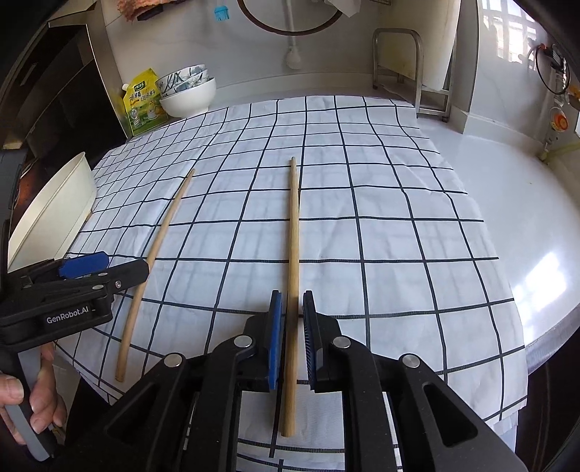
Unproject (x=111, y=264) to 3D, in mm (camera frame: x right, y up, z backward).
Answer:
(-179, -17, -170)

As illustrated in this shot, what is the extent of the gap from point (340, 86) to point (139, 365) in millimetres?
611

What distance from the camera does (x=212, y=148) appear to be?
276 millimetres

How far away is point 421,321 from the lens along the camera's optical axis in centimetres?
11.2

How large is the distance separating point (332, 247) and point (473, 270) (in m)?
0.112

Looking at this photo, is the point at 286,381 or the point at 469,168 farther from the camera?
the point at 469,168

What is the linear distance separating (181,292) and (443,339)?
0.177 m

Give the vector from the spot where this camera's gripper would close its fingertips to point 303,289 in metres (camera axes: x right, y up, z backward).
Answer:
(0.006, 0.011, -0.008)

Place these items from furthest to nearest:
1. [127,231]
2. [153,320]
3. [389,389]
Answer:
[127,231], [153,320], [389,389]

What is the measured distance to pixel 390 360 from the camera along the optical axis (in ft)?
0.228

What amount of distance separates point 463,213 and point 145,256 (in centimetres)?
29.2

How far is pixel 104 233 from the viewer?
20.4 centimetres

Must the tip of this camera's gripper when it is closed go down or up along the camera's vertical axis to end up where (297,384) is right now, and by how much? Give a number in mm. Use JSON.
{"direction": "down", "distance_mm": 35}

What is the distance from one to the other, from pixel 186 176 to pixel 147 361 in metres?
0.209

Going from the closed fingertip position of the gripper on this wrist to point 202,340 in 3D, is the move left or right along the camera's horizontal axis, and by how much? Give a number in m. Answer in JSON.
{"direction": "left", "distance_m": 0.056}

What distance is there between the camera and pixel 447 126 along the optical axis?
0.907 ft

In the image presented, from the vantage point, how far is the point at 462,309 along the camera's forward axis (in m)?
0.110

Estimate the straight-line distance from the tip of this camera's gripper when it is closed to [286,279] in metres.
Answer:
0.022

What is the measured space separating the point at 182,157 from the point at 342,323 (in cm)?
29.9

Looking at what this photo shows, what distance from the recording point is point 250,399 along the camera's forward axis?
0.099m

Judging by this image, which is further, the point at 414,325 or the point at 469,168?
the point at 469,168

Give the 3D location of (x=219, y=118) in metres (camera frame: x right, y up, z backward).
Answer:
(-0.127, 0.228, -0.332)

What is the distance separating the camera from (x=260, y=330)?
8.8 centimetres

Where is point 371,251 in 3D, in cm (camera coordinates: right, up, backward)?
(5.5, -0.2, -14.7)

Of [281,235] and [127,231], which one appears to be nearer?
[281,235]

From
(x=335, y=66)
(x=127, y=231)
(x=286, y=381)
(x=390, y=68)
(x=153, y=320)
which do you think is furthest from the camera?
(x=335, y=66)

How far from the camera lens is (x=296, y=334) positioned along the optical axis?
0.118 m
